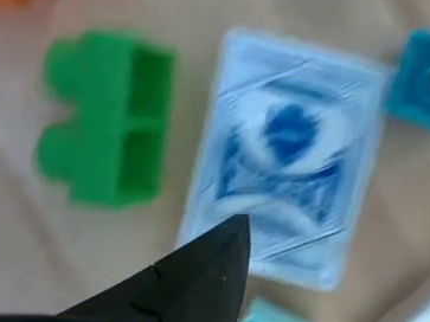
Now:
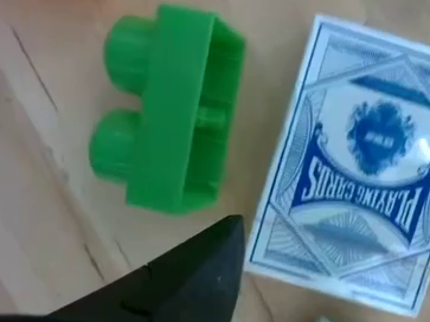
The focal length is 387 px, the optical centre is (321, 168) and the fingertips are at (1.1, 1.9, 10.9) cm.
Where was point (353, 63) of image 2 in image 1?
[262, 72]
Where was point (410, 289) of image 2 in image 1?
[327, 266]
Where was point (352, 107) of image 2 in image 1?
[263, 109]
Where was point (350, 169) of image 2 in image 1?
[265, 163]
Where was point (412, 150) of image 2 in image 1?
[319, 143]
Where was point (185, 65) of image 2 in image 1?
[110, 85]
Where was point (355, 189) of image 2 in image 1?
[271, 180]
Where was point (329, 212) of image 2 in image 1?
[249, 202]
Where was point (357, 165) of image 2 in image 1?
[271, 159]
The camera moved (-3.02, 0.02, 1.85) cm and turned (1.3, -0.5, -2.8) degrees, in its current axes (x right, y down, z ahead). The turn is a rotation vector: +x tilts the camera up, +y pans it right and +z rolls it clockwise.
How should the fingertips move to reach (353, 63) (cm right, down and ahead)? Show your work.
In image 1: (262, 72)
Lens distortion: small
Without the rotation = (262, 72) rotated by (-1.3, 0.5, 2.8) degrees = (270, 79)
Parallax in x = 270 − 353 = -83 px
Pixels from centre = 270 − 321 = -51 px
Depth = (focal length × move right − pixels from centre × move ahead) ÷ parallax = (387 × (-3.02) − (-51) × 1.85) ÷ (-83) = (-1168.74 − (-94.35)) ÷ (-83) = -1074.39 ÷ (-83) = 12.9 cm
Right of the camera = (x − centre x) × depth ÷ focal length = (353 − 321) × 12.9 ÷ 387 = 1.1 cm
Down from the camera = (y − centre y) × depth ÷ focal length = (63 − 168) × 12.9 ÷ 387 = -3.5 cm
From the fingertips = (right, down, depth) − fingertips = (1.1, -3.5, 12.9) − (1.1, 1.9, 10.9) = (0.0, -5.4, 2.0) cm
Between the fingers? no
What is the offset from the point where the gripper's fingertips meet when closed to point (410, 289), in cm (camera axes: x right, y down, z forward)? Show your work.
In image 1: (327, 266)
Lens distortion: small
Without the rotation = (327, 266) rotated by (-1.3, 0.5, 2.8) degrees = (325, 276)
Parallax in x = 325 − 410 = -85 px
Pixels from centre = 325 − 321 = 4 px
Depth = (focal length × move right − pixels from centre × move ahead) ÷ parallax = (387 × (-3.02) − 4 × 1.85) ÷ (-85) = (-1168.74 − 7.4) ÷ (-85) = -1176.14 ÷ (-85) = 13.8 cm
Right of the camera = (x − centre x) × depth ÷ focal length = (410 − 321) × 13.8 ÷ 387 = 3.2 cm
Down from the camera = (y − centre y) × depth ÷ focal length = (289 − 168) × 13.8 ÷ 387 = 4.3 cm
From the fingertips = (right, down, depth) − fingertips = (3.2, 4.3, 13.8) − (1.1, 1.9, 10.9) = (2.1, 2.4, 2.9) cm
Between the fingers? no
